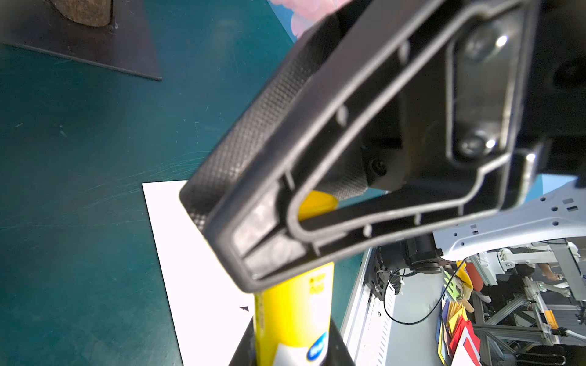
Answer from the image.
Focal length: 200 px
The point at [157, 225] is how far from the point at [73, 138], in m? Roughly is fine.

0.12 metres

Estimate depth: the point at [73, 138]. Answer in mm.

209 millimetres

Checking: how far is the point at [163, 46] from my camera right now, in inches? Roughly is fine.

12 inches

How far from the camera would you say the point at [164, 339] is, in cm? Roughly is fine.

21 centimetres

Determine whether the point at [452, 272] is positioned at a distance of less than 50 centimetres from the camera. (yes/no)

No

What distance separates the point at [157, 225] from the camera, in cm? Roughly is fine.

23 centimetres

